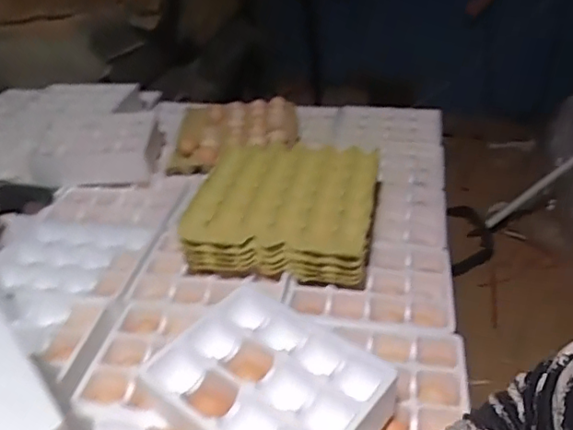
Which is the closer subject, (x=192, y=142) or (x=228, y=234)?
(x=228, y=234)

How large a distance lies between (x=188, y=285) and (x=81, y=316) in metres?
0.163

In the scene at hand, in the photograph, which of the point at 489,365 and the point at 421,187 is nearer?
the point at 421,187

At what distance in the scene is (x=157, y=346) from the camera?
28.92 inches

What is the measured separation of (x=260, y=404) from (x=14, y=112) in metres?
1.111

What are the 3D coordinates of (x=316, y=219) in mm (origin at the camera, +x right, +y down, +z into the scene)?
(45, 6, 815)

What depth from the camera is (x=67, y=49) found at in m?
1.421

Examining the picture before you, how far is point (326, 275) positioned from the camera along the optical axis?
32.27 inches

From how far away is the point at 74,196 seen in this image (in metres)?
1.057

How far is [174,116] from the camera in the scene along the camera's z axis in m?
1.285

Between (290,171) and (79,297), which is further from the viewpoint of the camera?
(290,171)

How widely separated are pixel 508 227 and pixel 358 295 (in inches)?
63.49

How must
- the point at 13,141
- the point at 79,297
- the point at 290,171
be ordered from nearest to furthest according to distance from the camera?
the point at 79,297
the point at 290,171
the point at 13,141

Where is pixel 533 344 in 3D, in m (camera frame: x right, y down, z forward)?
(0.887, 0.464, 1.947)

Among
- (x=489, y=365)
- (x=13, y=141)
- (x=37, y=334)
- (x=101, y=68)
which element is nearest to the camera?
(x=37, y=334)

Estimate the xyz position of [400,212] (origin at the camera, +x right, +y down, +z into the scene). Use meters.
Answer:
(0.204, -0.004, 0.974)

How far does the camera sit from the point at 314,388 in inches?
23.45

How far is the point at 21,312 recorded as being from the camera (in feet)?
2.681

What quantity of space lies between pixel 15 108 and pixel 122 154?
480 millimetres

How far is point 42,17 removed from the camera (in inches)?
58.71

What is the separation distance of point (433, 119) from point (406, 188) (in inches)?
12.29

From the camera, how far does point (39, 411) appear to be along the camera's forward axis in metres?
0.511

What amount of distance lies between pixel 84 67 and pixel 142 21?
269 mm
